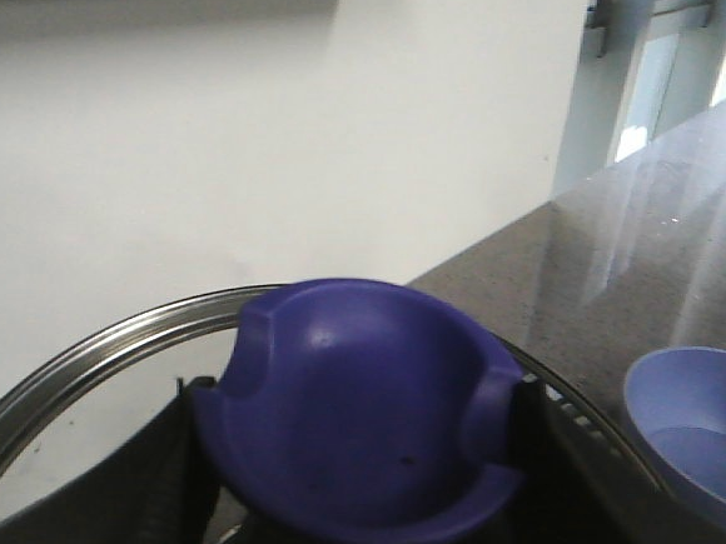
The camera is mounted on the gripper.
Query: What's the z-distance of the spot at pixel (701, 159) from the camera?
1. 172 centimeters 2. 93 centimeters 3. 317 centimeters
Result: 2
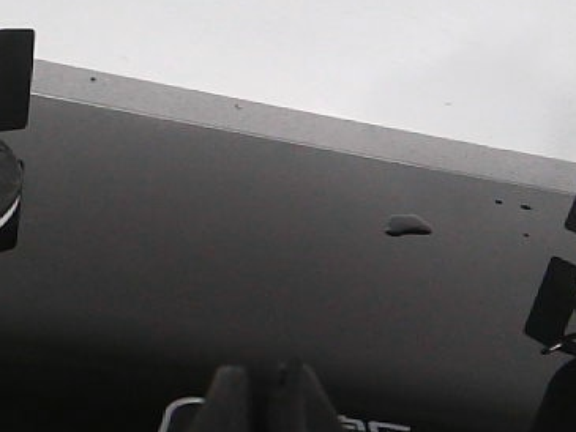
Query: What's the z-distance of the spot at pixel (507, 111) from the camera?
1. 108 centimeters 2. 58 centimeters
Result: 2
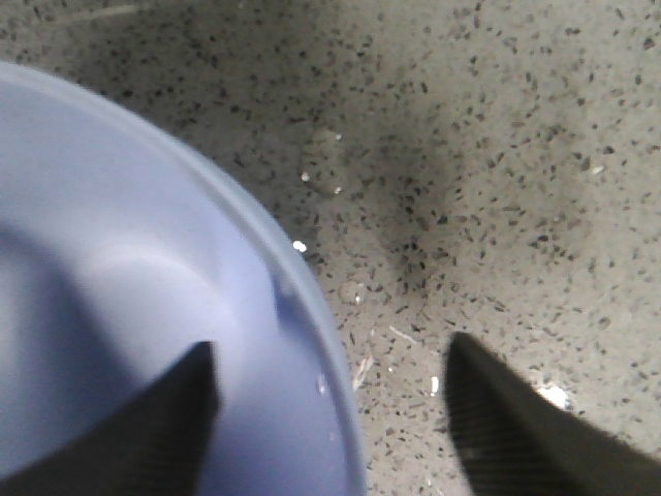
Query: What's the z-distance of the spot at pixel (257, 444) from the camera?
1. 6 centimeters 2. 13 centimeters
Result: 2
